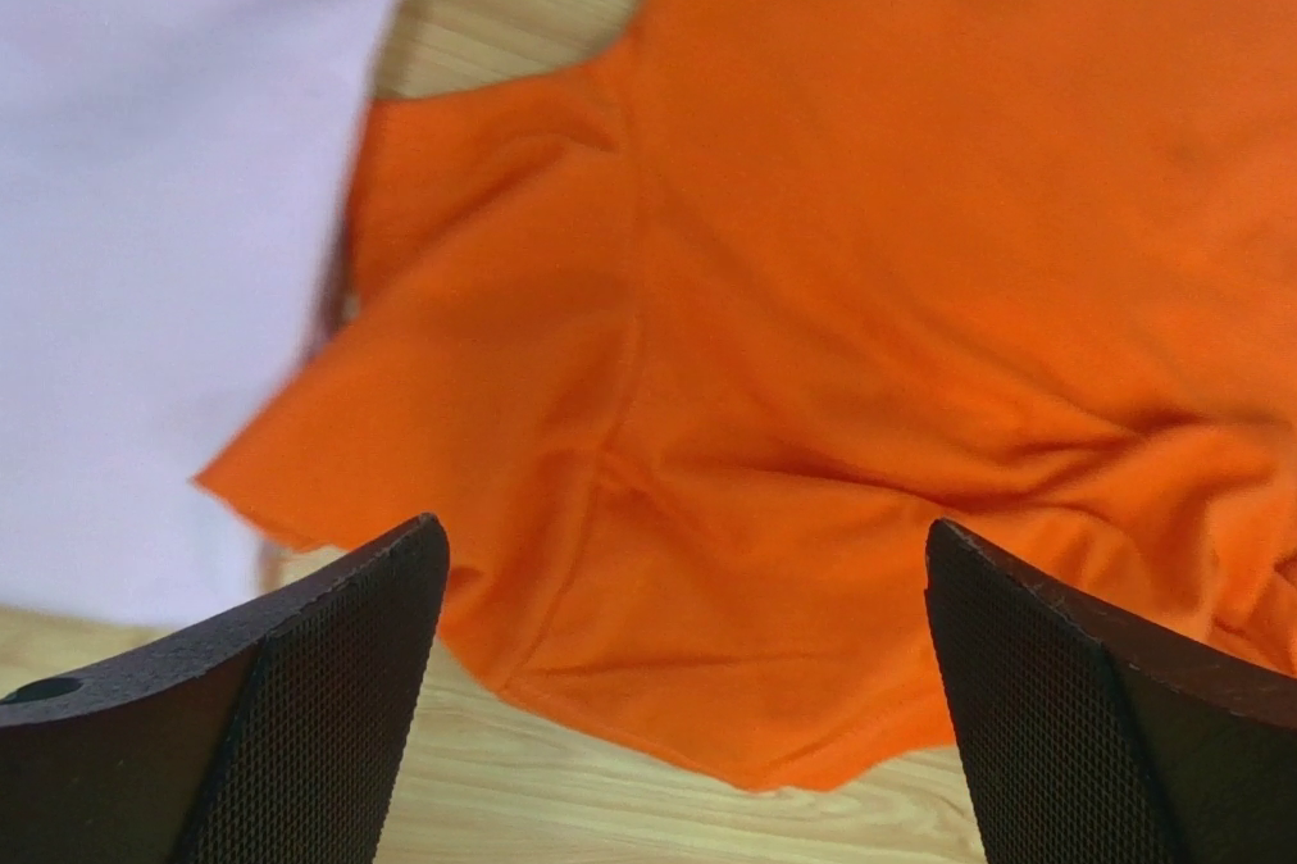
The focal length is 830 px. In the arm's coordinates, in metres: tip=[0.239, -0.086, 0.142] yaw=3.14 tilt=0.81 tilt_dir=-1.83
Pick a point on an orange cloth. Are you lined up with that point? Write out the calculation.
Orange cloth: pixel (992, 244)
Going straight down, the gripper lands at: (589, 454)
Offset right in the image ≈ 0.151 m
Offset up in the image ≈ 0.073 m
Image right, in the arm's axes = (cos(yaw), sin(yaw)) = (cos(3.14), sin(3.14)) = (-1.000, 0.002)
Image up, in the arm's axes = (-sin(yaw), cos(yaw)) = (-0.002, -1.000)
Move = offset right × image right + offset up × image up = 0.151 × (-1.000, 0.002) + 0.073 × (-0.002, -1.000) = (-0.151, -0.073) m
Target = tip + move = (0.239, -0.086) + (-0.151, -0.073) = (0.088, -0.159) m
Distance to move = √((-0.151)² + (-0.073)²) = 0.168 m
Lined up (within 0.02 m)? 0.168 ≥ 0.02, so no
